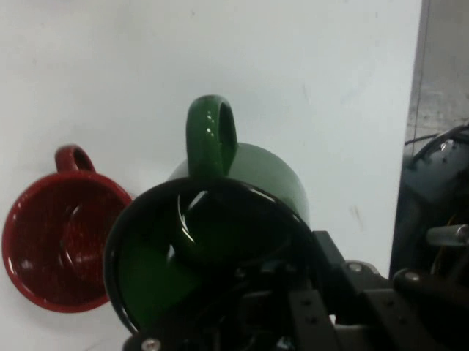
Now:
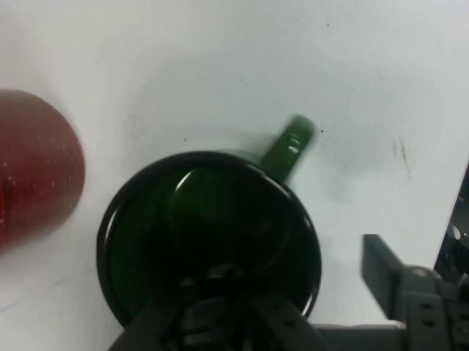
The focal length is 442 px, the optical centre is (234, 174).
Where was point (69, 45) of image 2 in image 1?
[150, 160]
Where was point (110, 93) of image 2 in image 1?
hidden
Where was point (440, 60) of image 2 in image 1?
[371, 159]
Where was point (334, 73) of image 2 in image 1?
[312, 169]
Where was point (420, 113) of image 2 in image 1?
[364, 190]
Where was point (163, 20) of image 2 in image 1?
hidden
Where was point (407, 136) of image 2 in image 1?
[359, 203]
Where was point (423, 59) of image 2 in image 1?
[361, 159]
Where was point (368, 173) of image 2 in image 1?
[340, 228]
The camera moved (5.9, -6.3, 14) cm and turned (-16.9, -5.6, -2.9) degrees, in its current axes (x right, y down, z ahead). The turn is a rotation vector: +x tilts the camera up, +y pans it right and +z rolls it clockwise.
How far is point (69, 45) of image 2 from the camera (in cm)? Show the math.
In image 1: (150, 160)
Lens distortion: small
Corrected for the turn = (150, 160) rotated by (16.9, 5.6, 2.9) degrees = (195, 22)
Parallax in x = 195 - 69 = 126 px
Pixels from centre = 195 - 234 = -39 px
Depth = (focal length * move right - pixels from centre * move ahead) / parallax = (442 * 5.9 - (-39) * 14) / 126 = (2607.8 - (-546)) / 126 = 3153.8 / 126 = 25.0 cm
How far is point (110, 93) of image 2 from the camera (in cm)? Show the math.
In image 1: hidden, so can't triangulate
Estimated depth ~ 25.8 cm
